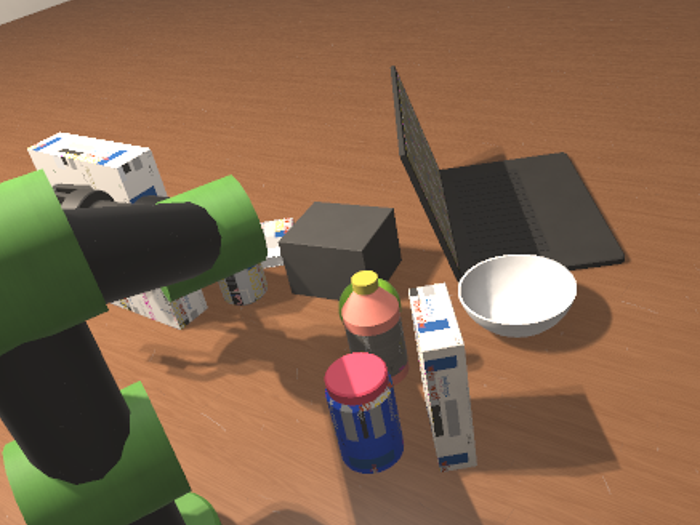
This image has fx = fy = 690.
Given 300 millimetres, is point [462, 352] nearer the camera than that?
Nope.
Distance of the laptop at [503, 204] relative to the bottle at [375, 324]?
434 millimetres.
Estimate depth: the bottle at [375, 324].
785 millimetres.
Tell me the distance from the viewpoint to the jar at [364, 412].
680 millimetres.
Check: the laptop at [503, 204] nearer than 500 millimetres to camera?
Nope.
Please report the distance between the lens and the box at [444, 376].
648 millimetres.
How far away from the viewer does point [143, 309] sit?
1043 millimetres.
